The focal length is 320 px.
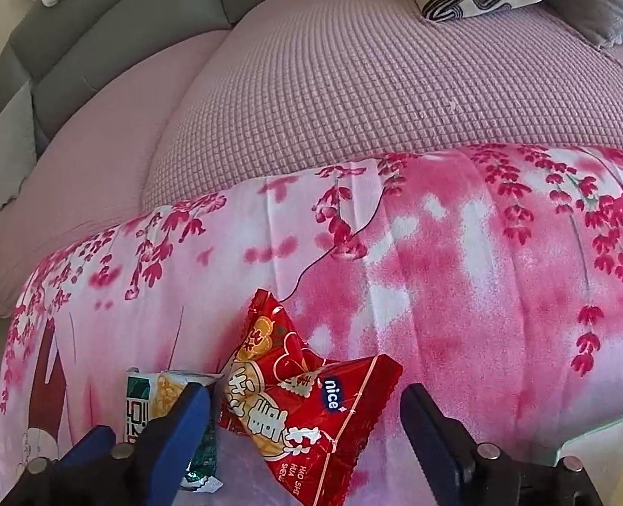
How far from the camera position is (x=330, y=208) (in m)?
0.18

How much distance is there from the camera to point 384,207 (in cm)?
16.5

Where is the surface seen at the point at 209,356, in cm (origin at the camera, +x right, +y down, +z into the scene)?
(-5.7, 5.6, 16.4)

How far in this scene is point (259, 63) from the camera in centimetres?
29.8

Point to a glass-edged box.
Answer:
[616,433]

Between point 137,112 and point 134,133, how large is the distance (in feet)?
0.23

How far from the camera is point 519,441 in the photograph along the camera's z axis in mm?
95

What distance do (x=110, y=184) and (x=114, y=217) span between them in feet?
0.22

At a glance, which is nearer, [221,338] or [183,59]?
[221,338]

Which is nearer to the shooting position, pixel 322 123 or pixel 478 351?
pixel 478 351

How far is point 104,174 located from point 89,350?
28.4 centimetres

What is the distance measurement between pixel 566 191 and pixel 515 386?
10.7 centimetres

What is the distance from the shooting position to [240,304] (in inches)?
6.71

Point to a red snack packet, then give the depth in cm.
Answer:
(300,413), 9.5 cm

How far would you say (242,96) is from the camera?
10.73 inches

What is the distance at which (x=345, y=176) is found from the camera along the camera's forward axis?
0.19 meters

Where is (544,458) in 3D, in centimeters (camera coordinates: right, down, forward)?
(10.1, 8.1, 8.6)

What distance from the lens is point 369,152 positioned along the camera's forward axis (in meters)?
0.20

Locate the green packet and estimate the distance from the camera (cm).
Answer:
(149, 396), 14.0 cm

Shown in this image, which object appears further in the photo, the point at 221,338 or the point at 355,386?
the point at 221,338
